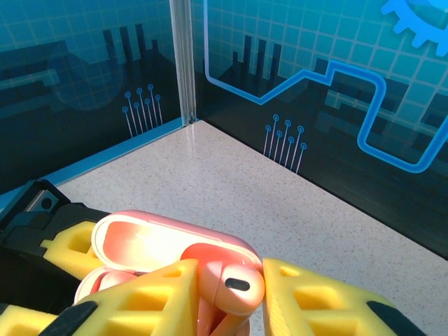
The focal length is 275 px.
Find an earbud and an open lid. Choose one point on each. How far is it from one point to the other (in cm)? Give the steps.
Earbud: at (234, 287), depth ≈ 8.2 cm
Open lid: at (161, 241), depth ≈ 9.6 cm
Offset in the image plane ≈ 2.7 cm
Depth offset = 9.6 − 8.2 = 1.4 cm
Straight-line distance = √(offset in the image plane² + depth offset²) = √(2.7² + 1.4²) = 3.0 cm
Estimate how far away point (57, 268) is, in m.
0.113
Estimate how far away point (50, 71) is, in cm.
60.8
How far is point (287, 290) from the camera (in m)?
0.068
